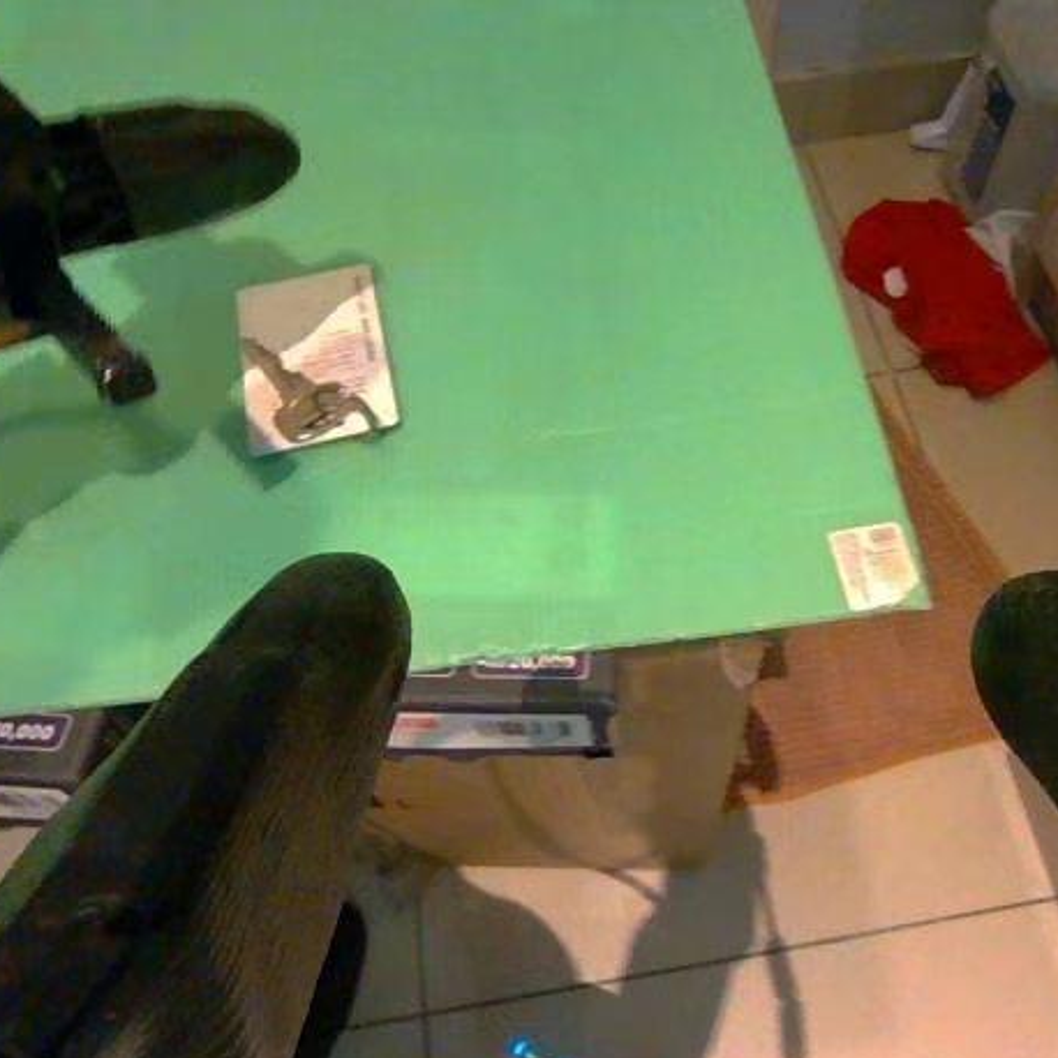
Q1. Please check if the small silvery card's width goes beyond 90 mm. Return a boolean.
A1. False

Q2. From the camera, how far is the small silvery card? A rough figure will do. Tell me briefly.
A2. Close to 333 mm.

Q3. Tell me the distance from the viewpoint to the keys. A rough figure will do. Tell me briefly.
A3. 323 mm, roughly.

